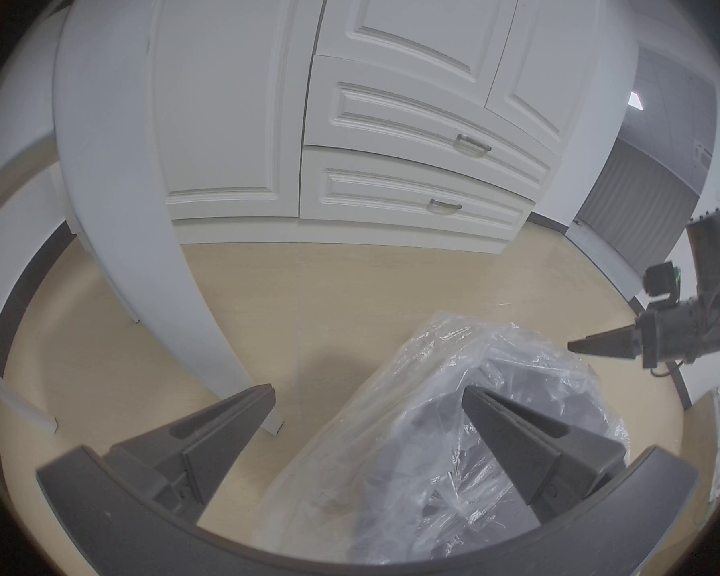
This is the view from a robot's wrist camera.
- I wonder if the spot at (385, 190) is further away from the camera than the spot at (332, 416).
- yes
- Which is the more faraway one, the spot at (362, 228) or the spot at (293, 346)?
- the spot at (362, 228)
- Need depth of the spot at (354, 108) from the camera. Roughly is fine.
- 33 centimetres
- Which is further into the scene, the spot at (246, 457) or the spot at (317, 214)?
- the spot at (317, 214)
